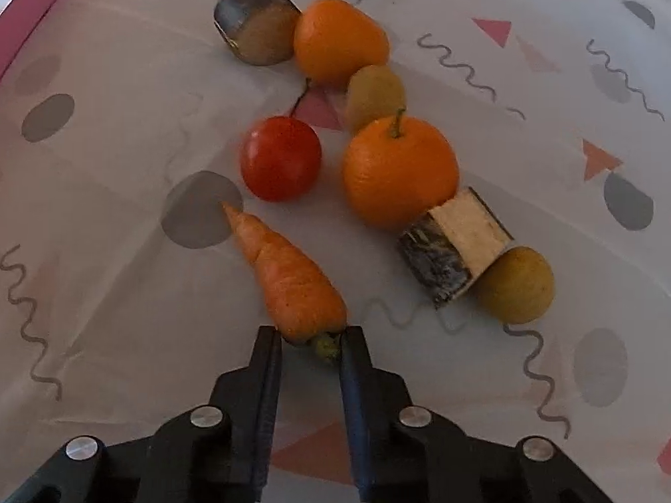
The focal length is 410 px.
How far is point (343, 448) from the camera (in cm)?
11.2
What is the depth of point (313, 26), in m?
0.150
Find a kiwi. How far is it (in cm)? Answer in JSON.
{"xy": [373, 95], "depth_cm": 14.3}
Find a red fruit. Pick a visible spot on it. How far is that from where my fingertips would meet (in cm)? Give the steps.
Where the fingertips would meet: pixel (312, 341), depth ≈ 12.9 cm
Red fruit: pixel (281, 158), depth ≈ 13.3 cm
Forward = object depth − fingertip depth = 13.3 − 12.9 = 0.4 cm
Right of the fingertips ≈ -1.0 cm
Down from the fingertips ≈ -6.0 cm
Total distance = √(forward² + right² + down²) = √(0.4² + (-1.0)² + (-6.0)²) = 6.1 cm
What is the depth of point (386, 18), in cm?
19.5
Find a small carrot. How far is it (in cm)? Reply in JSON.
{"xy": [291, 271], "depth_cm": 12.1}
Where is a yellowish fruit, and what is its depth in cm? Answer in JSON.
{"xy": [513, 284], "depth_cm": 11.5}
